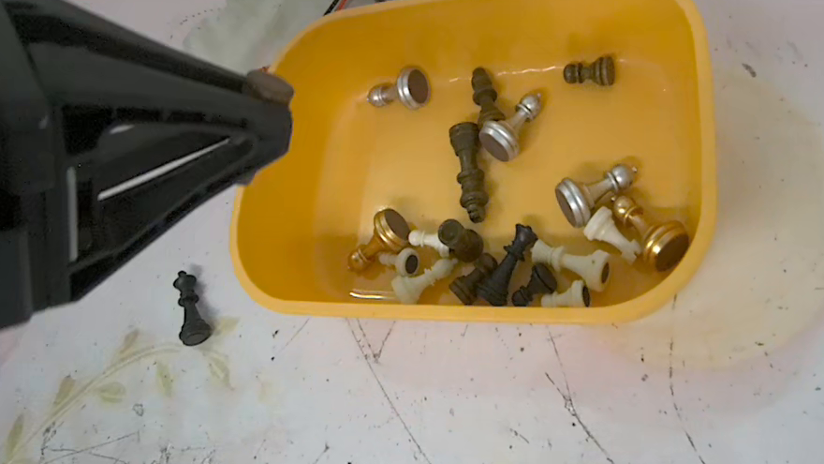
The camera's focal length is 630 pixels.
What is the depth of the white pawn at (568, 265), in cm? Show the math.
Actual span ≈ 4.0 cm
Endpoints: (533, 260), (609, 272)
Span in pixels = √((609 − 533)² + (272 − 260)²) = 77 px
Depth = focal length × actual span / span in pixels = 630 × 4.0 / 77 = 32.7 cm
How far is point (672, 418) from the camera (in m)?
0.285
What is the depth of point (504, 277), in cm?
32.5
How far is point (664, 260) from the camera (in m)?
0.295
